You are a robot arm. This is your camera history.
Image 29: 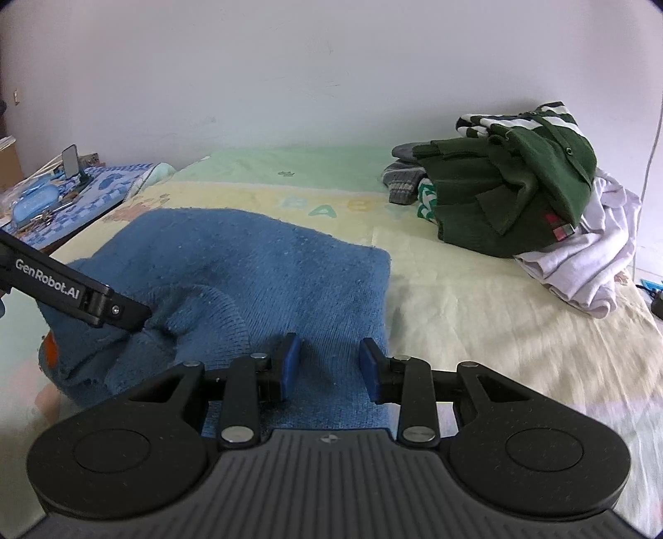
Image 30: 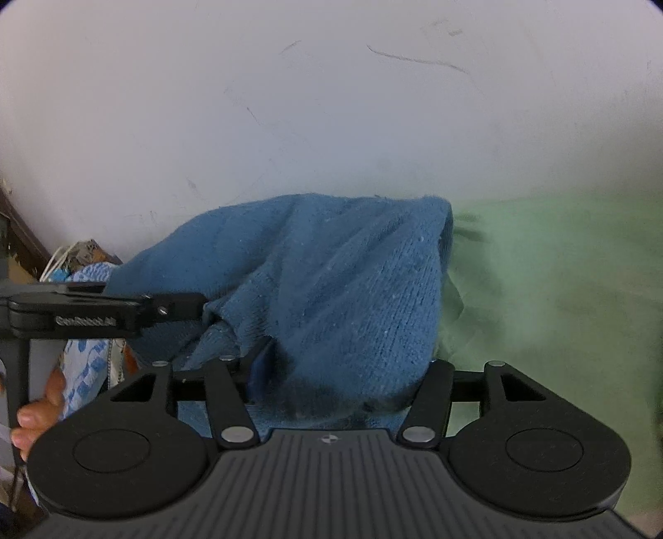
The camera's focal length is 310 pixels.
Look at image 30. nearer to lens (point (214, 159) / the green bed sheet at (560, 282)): The green bed sheet at (560, 282)
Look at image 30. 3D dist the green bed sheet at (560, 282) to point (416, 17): 8.0 inches
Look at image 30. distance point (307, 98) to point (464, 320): 8.5 inches
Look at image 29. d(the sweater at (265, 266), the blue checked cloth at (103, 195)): 22.8 inches
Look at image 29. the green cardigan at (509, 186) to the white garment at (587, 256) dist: 4.7 inches
